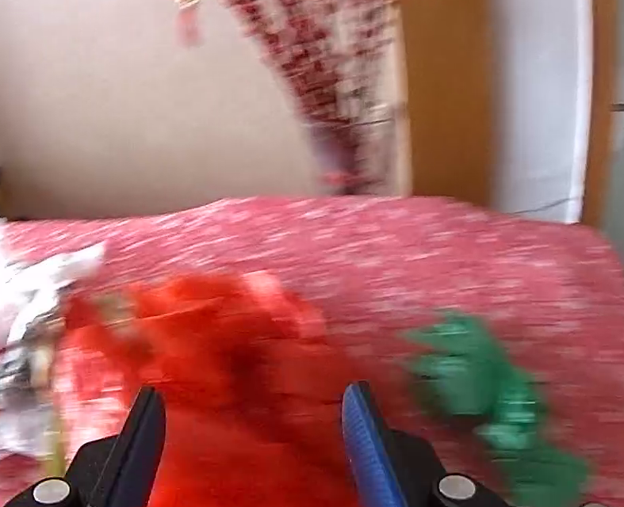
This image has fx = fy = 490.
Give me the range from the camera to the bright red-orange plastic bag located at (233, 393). 21.0 cm
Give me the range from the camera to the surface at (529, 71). 79.3 cm
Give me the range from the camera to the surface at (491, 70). 79.0 cm
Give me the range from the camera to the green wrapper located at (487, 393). 21.5 cm
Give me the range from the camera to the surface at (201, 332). 22.8 cm
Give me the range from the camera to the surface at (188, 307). 23.8 cm
